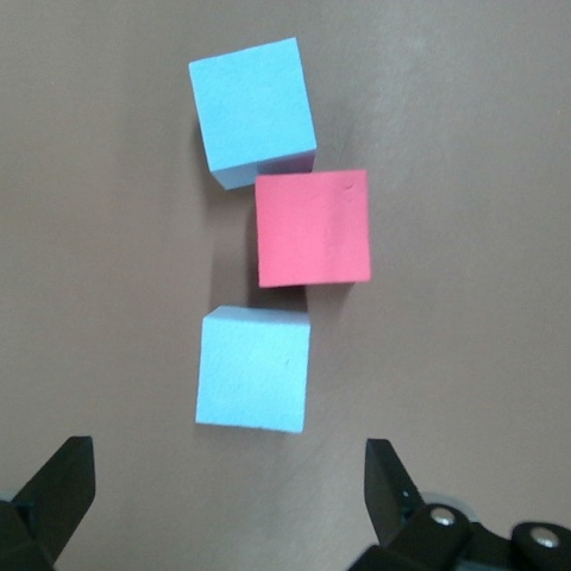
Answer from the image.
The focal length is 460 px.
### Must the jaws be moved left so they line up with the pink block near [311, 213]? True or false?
False

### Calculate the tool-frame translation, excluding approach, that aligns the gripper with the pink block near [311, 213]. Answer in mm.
Right by 38 millimetres, up by 96 millimetres

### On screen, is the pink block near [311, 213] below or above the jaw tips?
Above

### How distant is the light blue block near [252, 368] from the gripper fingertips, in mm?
~91 millimetres

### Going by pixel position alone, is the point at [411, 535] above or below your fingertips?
Below

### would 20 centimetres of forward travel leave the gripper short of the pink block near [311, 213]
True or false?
False

